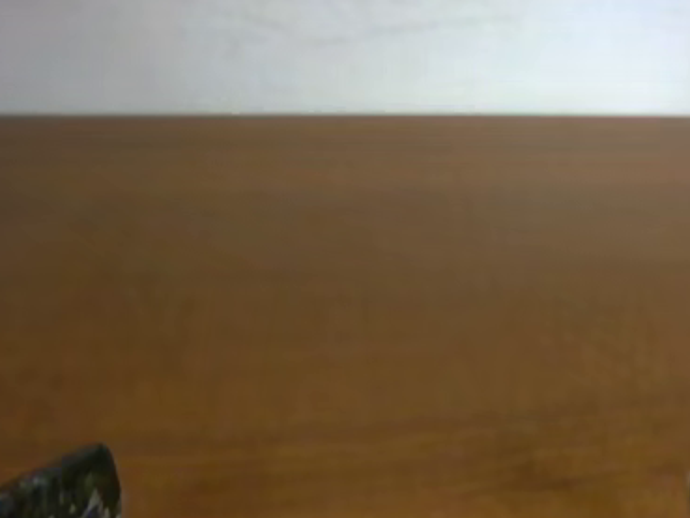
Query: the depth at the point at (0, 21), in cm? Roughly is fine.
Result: Approx. 56 centimeters.
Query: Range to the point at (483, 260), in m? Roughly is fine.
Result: Approx. 0.39 meters.
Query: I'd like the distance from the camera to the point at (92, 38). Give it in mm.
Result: Approx. 563 millimeters.
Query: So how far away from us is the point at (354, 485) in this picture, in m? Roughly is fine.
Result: Approx. 0.26 meters.
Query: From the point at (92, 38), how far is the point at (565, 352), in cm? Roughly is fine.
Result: Approx. 48 centimeters.
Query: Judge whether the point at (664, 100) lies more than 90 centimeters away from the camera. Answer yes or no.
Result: No.
